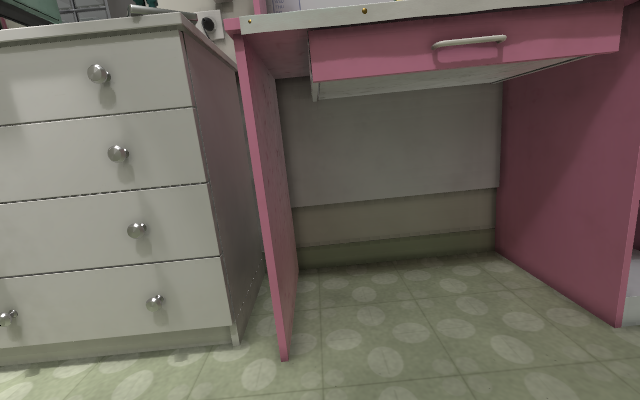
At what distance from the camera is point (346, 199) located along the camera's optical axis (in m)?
1.043

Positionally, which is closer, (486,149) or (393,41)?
(393,41)

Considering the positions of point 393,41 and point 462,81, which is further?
point 462,81

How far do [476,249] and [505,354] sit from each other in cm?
54.3

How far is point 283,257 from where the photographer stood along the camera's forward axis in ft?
2.455

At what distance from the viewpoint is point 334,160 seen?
1.013 meters

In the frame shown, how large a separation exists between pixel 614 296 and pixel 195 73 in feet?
3.427

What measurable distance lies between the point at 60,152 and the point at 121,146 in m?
0.126

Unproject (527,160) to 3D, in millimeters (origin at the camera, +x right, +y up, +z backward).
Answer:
(629, 120, -893)

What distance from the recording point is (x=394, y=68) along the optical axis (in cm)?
54.7

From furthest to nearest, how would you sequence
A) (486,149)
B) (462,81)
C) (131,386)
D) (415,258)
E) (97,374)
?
(415,258), (486,149), (462,81), (97,374), (131,386)

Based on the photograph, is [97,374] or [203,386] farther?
[97,374]

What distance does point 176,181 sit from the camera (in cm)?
62.4

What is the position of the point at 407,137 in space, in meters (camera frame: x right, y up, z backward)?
(0.297, 0.212, -1.001)

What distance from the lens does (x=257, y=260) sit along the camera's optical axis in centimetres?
101.3

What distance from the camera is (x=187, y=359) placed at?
706 millimetres

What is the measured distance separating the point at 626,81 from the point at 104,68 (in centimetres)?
103.6

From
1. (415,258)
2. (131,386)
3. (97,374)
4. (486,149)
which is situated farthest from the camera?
(415,258)

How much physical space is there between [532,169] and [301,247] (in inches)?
30.81

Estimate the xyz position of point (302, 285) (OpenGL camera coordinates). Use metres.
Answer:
(-0.059, -0.290, -1.001)

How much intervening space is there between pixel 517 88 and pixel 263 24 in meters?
0.813

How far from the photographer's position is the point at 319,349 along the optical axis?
2.283ft

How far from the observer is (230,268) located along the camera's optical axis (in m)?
0.722
